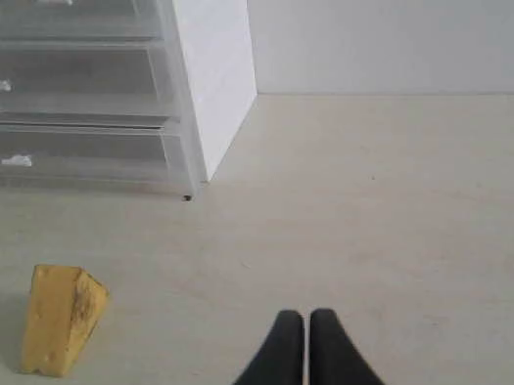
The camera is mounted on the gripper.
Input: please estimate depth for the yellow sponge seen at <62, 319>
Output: Estimated at 0.319 m.
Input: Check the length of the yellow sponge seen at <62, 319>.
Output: 0.072 m, roughly.
